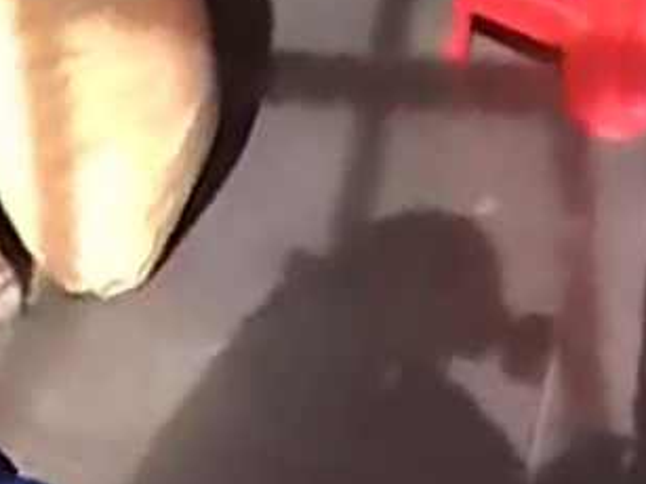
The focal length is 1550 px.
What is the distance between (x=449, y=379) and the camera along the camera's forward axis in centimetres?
162.1

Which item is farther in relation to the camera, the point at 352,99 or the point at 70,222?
the point at 352,99

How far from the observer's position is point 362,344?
1712 millimetres

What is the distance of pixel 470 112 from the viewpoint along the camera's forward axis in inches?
84.47

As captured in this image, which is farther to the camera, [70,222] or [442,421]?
[70,222]

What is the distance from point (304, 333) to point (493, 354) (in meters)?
0.253

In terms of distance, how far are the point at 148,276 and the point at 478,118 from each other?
0.538m

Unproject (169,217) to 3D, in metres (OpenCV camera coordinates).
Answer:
(-0.182, -0.029, 1.849)

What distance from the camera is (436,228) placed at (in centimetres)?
189.4

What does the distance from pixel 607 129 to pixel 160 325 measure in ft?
2.346

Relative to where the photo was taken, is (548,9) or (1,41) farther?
(548,9)

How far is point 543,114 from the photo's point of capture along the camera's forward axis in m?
2.146

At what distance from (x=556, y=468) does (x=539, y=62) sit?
765 mm

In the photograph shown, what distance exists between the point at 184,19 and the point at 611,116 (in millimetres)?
654

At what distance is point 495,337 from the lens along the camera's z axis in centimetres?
164.2

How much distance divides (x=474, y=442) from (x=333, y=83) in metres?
0.820

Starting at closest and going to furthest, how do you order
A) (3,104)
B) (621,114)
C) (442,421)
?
1. (442,421)
2. (3,104)
3. (621,114)

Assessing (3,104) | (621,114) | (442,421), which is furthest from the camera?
(621,114)

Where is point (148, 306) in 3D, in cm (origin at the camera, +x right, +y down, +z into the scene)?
(-20.3, 7.4, 181.1)

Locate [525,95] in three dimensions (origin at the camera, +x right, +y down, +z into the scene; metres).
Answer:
(0.290, -0.210, 2.205)

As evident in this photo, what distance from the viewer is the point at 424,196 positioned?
7.036 ft

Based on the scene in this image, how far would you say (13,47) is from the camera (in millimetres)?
1716

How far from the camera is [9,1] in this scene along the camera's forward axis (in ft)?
5.603
